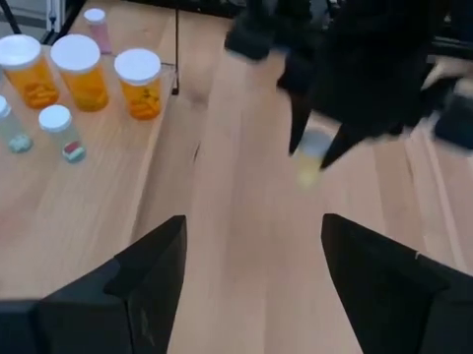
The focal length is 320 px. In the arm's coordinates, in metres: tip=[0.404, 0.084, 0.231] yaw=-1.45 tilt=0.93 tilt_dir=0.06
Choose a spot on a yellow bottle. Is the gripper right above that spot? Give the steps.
Yellow bottle: pixel (76, 55)
Spot straight below the gripper: (221, 325)
Offset right in the image ≈ -0.156 m
Offset up in the image ≈ 0.224 m
Image right, in the arm's axes = (cos(yaw), sin(yaw)) = (cos(-1.45), sin(-1.45)) = (0.121, -0.993)
Image up, in the arm's axes = (-sin(yaw), cos(yaw)) = (0.993, 0.121)
Move = offset right × image right + offset up × image up = -0.156 × (0.121, -0.993) + 0.224 × (0.993, 0.121) = (0.204, 0.182) m
Target = tip + move = (0.404, 0.084) + (0.204, 0.182) = (0.608, 0.266) m
Distance to move = √(0.204² + 0.182²) = 0.273 m
Lined up (within 0.02 m)? 0.273 ≥ 0.02, so no
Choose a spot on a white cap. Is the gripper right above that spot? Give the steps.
White cap: pixel (137, 62)
Spot straight below the gripper: (221, 325)
Offset right in the image ≈ -0.098 m
Offset up in the image ≈ 0.225 m
Image right, in the arm's axes = (cos(yaw), sin(yaw)) = (cos(-1.45), sin(-1.45)) = (0.121, -0.993)
Image up, in the arm's axes = (-sin(yaw), cos(yaw)) = (0.993, 0.121)
Move = offset right × image right + offset up × image up = -0.098 × (0.121, -0.993) + 0.225 × (0.993, 0.121) = (0.212, 0.125) m
Target = tip + move = (0.404, 0.084) + (0.212, 0.125) = (0.616, 0.209) m
Distance to move = √(0.212² + 0.125²) = 0.246 m
Lined up (within 0.02 m)? 0.246 ≥ 0.02, so no
